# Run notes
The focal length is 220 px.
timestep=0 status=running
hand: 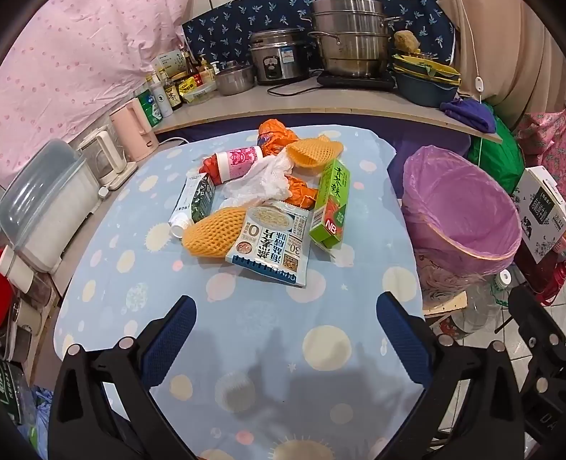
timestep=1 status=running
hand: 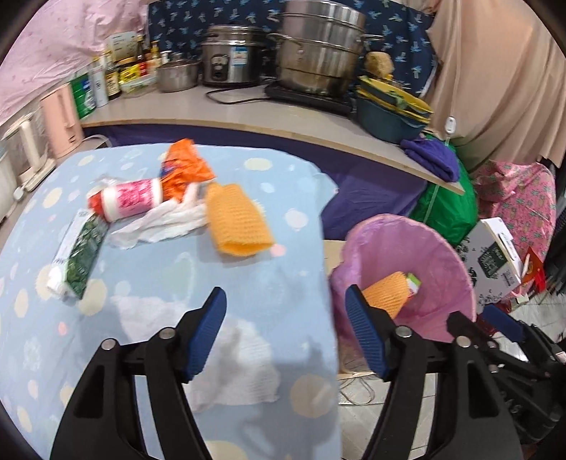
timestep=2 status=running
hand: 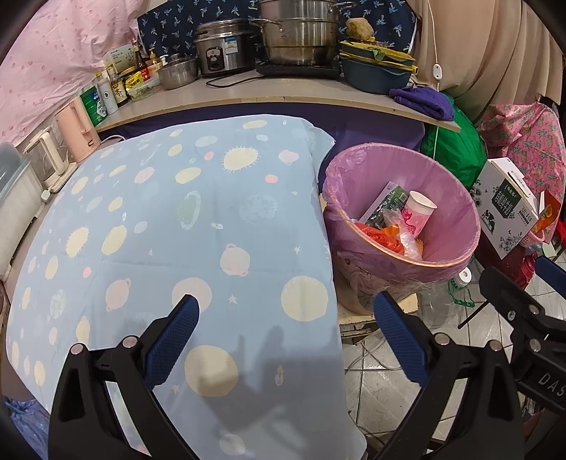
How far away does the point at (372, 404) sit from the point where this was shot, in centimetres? 62.6
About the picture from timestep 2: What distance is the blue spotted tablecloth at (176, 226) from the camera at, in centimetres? 27.4
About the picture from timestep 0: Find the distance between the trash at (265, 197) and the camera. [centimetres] 30.7
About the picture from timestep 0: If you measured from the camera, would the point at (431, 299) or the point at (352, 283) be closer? point at (352, 283)
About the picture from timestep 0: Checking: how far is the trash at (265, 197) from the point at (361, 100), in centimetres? 49.8
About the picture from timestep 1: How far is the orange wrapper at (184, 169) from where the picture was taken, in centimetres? 28.4
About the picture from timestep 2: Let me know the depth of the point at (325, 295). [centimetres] 22.0
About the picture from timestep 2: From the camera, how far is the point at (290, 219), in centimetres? 28.0
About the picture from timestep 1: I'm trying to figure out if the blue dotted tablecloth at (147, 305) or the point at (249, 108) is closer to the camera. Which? blue dotted tablecloth at (147, 305)
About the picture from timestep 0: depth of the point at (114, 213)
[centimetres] 44.7
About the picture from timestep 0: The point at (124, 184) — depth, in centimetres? 61.3
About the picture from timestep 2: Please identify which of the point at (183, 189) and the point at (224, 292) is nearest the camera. point at (224, 292)
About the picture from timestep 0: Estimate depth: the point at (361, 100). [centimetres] 55.3
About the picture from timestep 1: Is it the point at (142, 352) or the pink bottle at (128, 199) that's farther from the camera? pink bottle at (128, 199)
